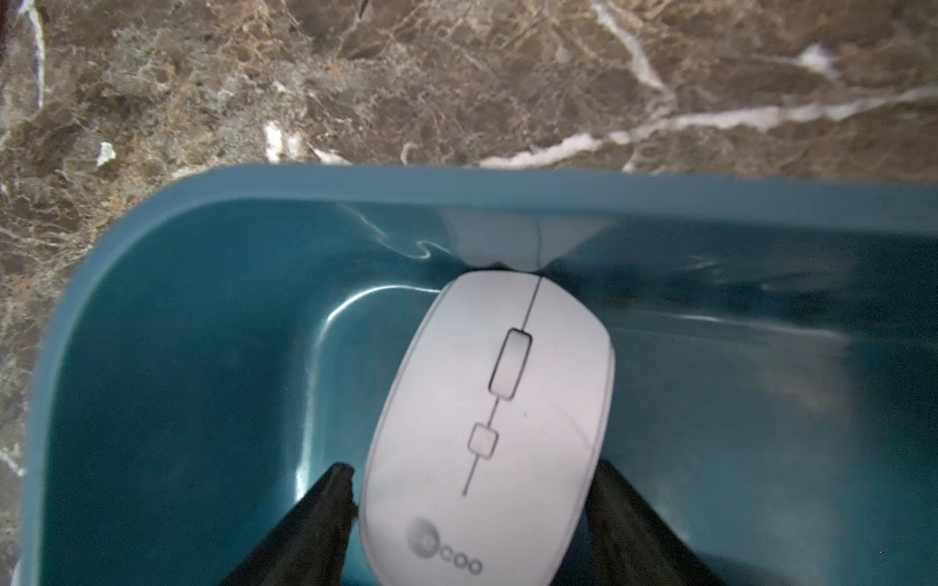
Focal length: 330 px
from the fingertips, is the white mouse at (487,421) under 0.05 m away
yes
